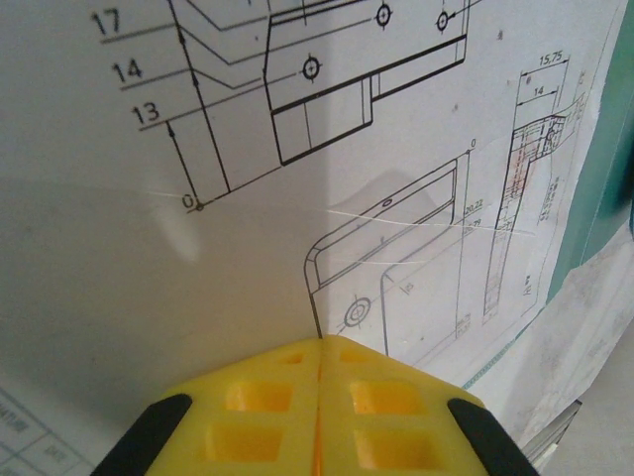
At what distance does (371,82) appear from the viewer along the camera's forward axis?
0.072 metres

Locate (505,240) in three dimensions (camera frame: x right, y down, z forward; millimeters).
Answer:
(67, 1, 137)

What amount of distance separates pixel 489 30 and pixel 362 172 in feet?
0.145

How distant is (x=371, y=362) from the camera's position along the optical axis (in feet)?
0.250

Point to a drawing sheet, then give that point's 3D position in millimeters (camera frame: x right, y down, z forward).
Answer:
[248,248], at (-12, 2, 71)

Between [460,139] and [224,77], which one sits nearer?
[224,77]

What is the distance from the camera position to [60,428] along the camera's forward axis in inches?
2.56

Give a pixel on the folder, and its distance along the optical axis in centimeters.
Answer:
(600, 188), 18.2 centimeters

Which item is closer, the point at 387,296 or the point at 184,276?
the point at 184,276

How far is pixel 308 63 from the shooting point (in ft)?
0.204

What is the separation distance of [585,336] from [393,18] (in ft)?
1.204

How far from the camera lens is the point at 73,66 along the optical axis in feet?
0.150

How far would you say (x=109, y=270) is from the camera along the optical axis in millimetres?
58

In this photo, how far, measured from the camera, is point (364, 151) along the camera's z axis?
3.07 inches

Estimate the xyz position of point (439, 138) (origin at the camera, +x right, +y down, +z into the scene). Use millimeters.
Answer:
(29, -23, 91)

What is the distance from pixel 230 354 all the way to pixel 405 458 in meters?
0.038

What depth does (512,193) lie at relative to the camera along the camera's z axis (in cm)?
12.4

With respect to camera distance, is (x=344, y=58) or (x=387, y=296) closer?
(x=344, y=58)
